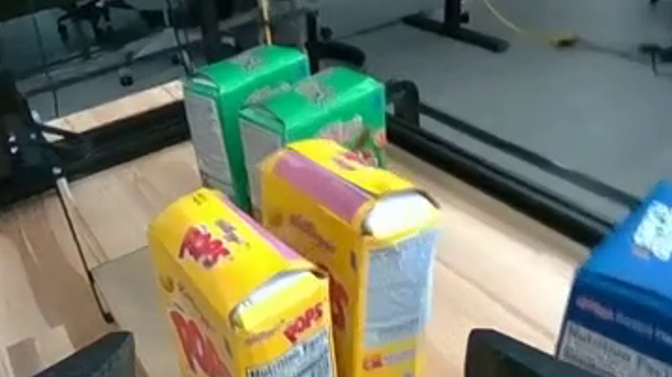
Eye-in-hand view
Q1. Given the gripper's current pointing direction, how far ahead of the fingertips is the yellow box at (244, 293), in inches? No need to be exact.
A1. ~3 inches.

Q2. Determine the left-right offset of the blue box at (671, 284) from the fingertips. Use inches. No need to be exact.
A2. Right 4 inches.

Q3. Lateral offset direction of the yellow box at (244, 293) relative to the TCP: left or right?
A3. Left.

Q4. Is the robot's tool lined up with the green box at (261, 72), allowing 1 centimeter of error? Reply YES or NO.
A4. NO.

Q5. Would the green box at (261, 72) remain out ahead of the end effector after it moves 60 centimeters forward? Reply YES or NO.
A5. NO.

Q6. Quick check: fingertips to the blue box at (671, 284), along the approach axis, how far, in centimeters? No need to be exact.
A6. ~7 centimeters.

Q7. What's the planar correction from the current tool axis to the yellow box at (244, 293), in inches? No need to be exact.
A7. Left 1 inch, down 1 inch.

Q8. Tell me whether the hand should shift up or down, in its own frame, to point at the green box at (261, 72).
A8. Shift up.

